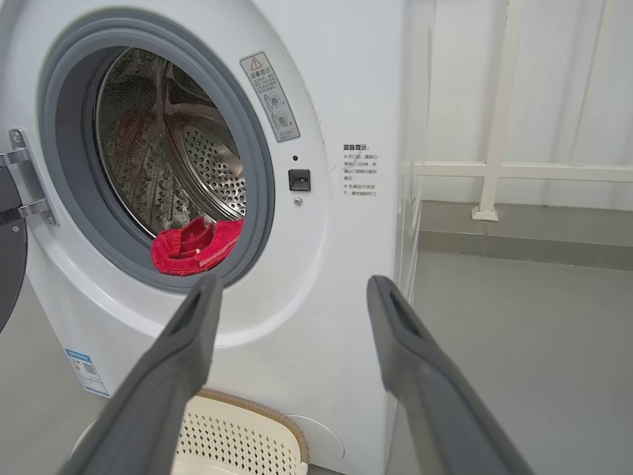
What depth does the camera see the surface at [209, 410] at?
52.8 centimetres
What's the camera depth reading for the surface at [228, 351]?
47.8 centimetres
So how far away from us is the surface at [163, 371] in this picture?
6.6 centimetres
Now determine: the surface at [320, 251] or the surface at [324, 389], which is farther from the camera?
The surface at [324, 389]
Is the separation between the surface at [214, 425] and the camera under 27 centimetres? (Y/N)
N
